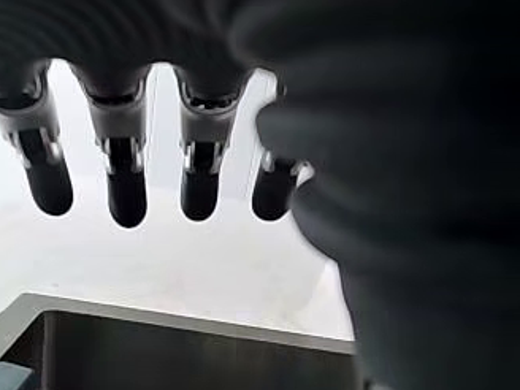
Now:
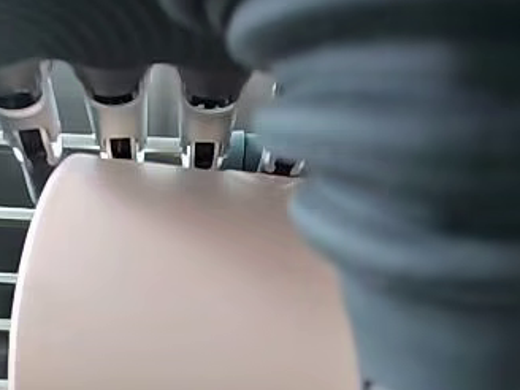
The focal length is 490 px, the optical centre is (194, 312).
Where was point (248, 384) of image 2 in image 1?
out of view
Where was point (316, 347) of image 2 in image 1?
out of view
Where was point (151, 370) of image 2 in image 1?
out of view
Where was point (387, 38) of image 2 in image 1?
on the gripper
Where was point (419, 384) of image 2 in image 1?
on the gripper
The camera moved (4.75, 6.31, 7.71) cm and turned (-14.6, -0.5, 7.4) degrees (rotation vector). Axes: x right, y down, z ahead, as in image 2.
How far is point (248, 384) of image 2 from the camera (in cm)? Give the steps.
In image 1: out of view, so can't triangulate
Depth by eye ~ 9.1 cm
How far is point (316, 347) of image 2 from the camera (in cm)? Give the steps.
In image 1: out of view, so can't triangulate
Depth by eye ~ 9.1 cm
